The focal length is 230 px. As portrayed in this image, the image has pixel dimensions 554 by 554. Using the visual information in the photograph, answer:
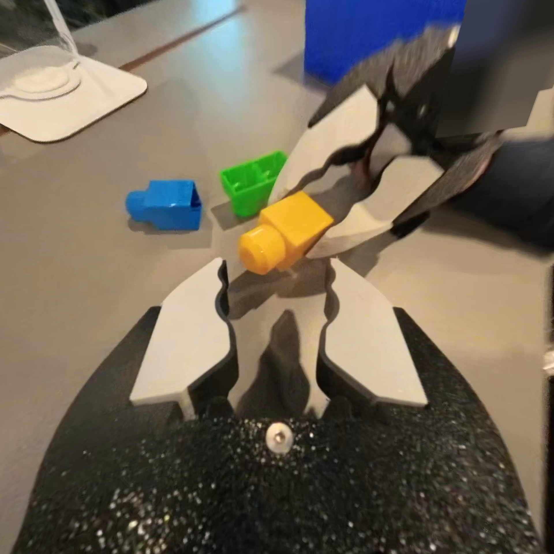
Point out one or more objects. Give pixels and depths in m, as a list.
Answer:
- grey table [74, 269]: 0.196 m
- tall blue box [359, 39]: 0.297 m
- blue block [168, 207]: 0.193 m
- green block [255, 182]: 0.213 m
- white mat [74, 99]: 0.303 m
- yellow block [290, 230]: 0.137 m

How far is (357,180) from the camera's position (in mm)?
218

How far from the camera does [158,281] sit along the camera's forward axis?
0.195 meters

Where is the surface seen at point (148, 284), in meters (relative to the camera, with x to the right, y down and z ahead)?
(-0.107, 0.006, 0.193)

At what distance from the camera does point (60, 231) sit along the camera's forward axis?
0.213m

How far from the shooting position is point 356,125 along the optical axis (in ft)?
0.469

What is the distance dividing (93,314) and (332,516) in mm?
206

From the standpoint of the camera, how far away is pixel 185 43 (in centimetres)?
39.9

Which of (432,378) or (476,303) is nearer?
(432,378)

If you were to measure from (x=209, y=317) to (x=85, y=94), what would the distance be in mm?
412

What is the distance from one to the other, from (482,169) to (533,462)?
8.93 inches

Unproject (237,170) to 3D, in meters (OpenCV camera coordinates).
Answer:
(-0.036, -0.096, 0.209)

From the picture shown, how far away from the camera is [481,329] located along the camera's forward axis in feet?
0.623

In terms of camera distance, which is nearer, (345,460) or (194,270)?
(345,460)

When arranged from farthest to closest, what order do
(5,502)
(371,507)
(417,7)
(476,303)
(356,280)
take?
(417,7) → (476,303) → (5,502) → (356,280) → (371,507)

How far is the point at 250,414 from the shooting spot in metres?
0.154

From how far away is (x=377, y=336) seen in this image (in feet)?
0.259

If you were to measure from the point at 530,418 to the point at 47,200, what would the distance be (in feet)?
1.454
